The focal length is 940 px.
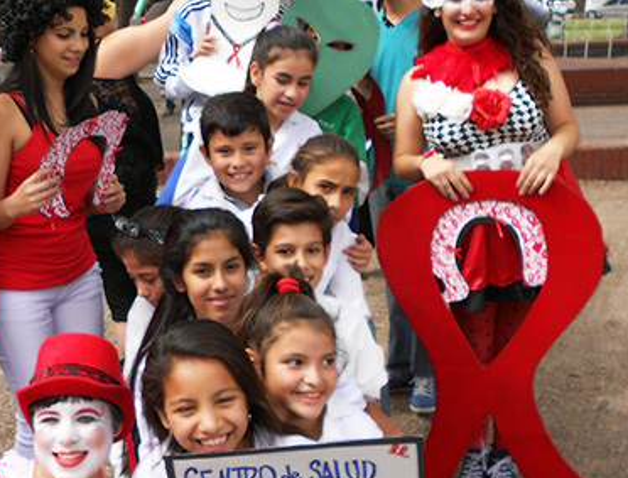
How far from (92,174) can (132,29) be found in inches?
29.5

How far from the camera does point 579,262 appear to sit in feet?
9.82

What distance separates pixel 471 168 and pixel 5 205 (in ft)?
4.86

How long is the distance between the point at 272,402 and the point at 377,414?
452 millimetres

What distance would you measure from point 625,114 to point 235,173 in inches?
389

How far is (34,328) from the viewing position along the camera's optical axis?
275 cm

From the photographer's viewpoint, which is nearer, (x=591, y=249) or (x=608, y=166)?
(x=591, y=249)

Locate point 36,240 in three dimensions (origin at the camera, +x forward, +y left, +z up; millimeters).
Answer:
(2716, 816, -5)

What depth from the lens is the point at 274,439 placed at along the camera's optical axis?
7.30ft

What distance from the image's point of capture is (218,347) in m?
2.14

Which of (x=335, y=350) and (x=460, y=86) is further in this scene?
(x=460, y=86)

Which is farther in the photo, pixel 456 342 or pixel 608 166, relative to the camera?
pixel 608 166

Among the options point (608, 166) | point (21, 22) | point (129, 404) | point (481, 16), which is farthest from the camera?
point (608, 166)

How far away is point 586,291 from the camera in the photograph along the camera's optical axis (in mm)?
2986

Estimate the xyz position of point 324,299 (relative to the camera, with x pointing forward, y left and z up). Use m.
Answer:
(2.75, -0.03, -0.18)

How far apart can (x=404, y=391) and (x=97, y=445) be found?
7.87 ft

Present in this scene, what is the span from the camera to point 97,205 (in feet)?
9.38

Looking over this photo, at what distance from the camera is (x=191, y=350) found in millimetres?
2128

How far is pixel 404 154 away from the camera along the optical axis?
10.7 ft

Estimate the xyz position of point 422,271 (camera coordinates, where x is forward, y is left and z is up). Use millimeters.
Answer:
(3083, -347, -103)

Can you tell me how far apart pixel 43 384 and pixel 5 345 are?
77cm

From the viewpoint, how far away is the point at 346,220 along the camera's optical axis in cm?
310

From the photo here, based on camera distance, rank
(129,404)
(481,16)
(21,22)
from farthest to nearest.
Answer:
(481,16), (21,22), (129,404)
